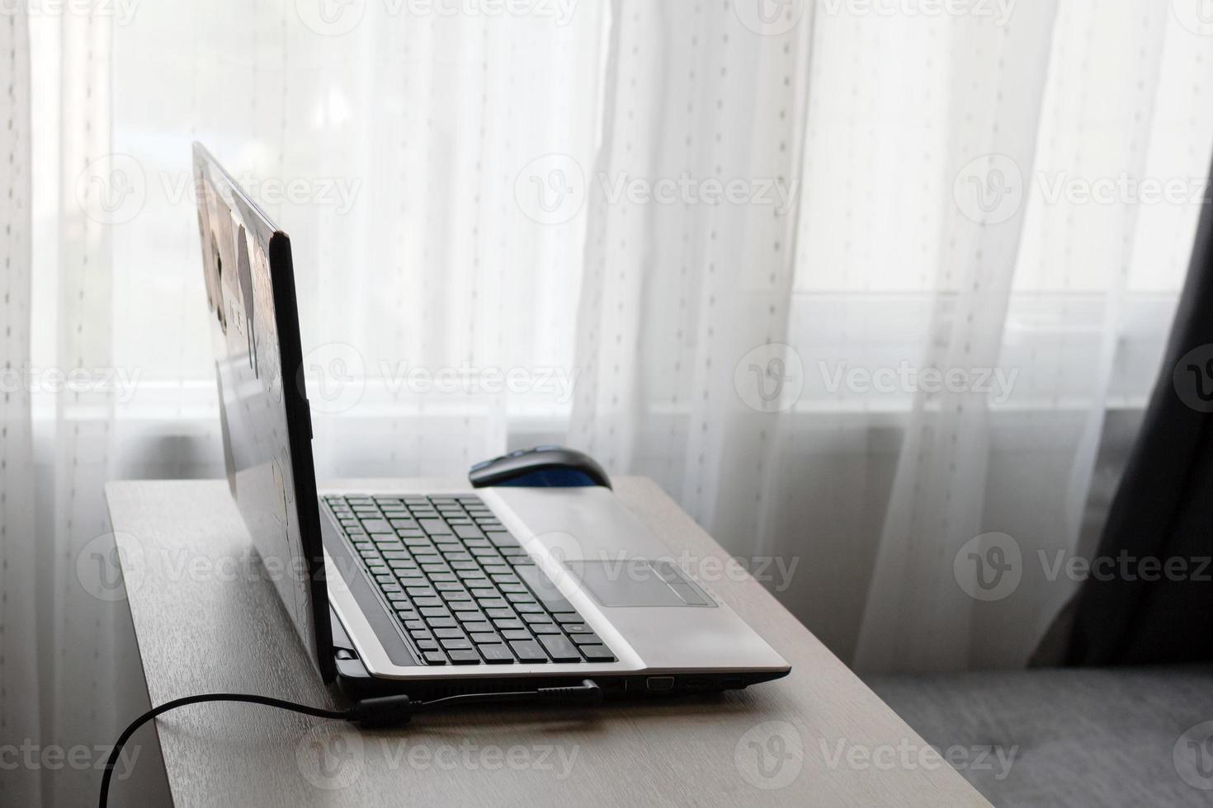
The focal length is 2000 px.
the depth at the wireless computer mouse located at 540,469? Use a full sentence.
The photo places the wireless computer mouse located at 540,469 at a depth of 4.4 ft.
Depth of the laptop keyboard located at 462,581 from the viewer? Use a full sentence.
The laptop keyboard located at 462,581 lies at roughly 3.7 ft from the camera.
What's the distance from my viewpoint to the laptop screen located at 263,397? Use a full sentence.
The range from the camera to the laptop screen located at 263,397 is 3.4 ft.
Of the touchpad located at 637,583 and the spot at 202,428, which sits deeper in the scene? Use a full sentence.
Comparing the spot at 202,428 and the touchpad located at 637,583, the more distant object is the spot at 202,428.
